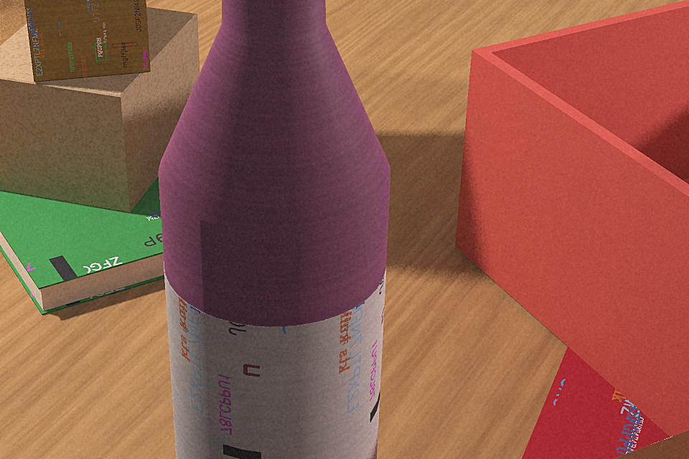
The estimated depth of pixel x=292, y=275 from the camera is 0.400 meters.
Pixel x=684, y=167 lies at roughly 0.775 meters from the camera.
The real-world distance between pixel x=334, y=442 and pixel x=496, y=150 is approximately 0.254 meters.
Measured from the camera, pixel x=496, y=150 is 0.657 meters away.
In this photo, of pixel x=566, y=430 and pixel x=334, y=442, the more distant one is pixel x=566, y=430.
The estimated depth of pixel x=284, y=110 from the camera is 0.384 meters.
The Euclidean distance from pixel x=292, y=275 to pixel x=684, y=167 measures 0.438 meters.
